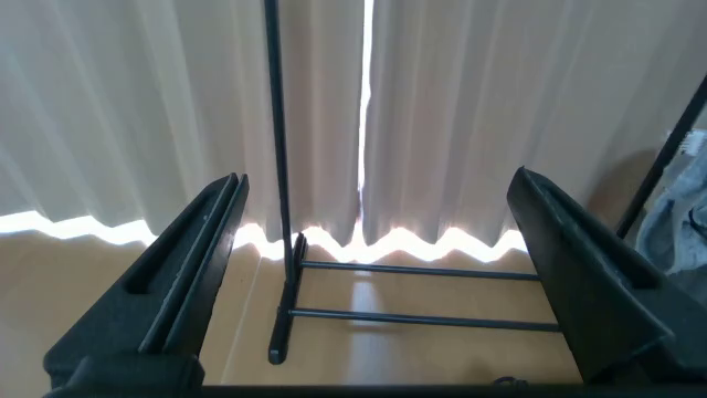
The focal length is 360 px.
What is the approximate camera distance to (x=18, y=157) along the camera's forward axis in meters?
1.052

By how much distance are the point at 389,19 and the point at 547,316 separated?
0.837 meters

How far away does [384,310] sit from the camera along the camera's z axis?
974 mm

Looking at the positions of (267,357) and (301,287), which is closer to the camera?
(267,357)

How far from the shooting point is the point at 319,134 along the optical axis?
0.986 meters

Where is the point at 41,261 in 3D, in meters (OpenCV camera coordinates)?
(-0.938, 0.186, 1.098)

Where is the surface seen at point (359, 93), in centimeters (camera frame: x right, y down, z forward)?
(2.2, -25.8, 88.0)

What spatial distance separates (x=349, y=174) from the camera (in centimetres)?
101.4

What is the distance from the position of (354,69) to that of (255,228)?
607 millimetres

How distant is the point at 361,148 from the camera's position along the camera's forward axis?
3.221ft

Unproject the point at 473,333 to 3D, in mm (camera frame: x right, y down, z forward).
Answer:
(309, 335, 914)

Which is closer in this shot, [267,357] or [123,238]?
[267,357]

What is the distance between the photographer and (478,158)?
0.972 m

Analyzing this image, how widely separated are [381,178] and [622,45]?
2.035ft

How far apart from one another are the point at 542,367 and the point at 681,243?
409mm

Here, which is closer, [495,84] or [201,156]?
[495,84]

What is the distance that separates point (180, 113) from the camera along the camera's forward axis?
3.131ft

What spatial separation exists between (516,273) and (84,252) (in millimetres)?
1316

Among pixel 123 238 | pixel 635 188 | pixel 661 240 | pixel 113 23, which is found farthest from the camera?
pixel 123 238

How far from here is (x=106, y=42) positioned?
84.7 cm

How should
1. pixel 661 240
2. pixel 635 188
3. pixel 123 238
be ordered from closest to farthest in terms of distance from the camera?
pixel 661 240
pixel 635 188
pixel 123 238

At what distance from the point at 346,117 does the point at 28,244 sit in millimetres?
1092

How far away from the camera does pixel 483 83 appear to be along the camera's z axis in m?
0.849
